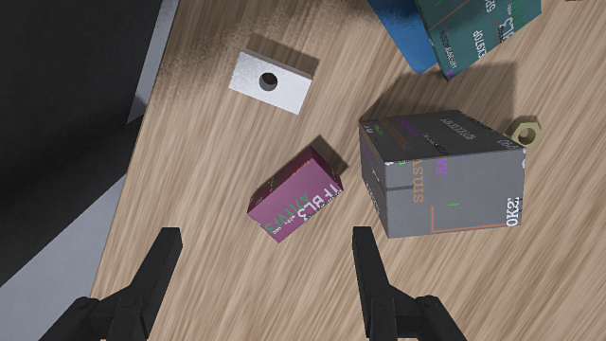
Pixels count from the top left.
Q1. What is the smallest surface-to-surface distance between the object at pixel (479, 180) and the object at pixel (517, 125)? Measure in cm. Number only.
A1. 4.6

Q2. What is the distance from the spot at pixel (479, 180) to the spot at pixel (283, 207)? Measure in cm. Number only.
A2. 17.4

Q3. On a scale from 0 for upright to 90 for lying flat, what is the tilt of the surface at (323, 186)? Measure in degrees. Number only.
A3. 90

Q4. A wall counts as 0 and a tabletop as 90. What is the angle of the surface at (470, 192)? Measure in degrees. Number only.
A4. 90

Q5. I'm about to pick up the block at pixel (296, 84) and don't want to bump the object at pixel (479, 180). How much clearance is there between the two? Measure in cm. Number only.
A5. 5.7

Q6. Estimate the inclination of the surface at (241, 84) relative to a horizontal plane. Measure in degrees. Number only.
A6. 0

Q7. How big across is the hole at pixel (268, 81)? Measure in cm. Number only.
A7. 1.6

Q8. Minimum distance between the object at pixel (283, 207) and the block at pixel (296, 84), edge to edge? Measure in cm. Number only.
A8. 3.9

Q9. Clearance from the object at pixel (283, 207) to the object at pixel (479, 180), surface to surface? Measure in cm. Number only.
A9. 2.1

